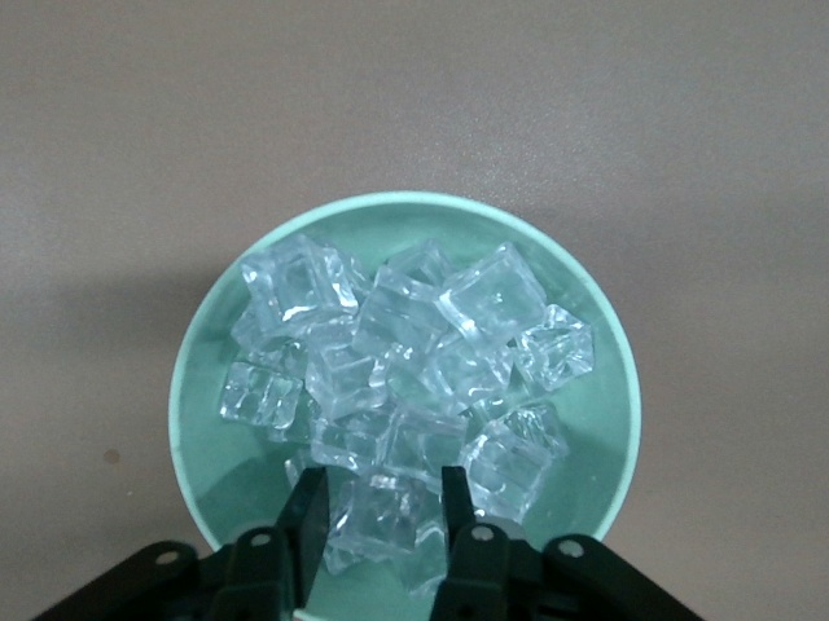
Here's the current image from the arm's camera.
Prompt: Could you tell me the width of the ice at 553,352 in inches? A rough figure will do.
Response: Approx. 1 in

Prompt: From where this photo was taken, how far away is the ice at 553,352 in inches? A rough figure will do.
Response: Approx. 6 in

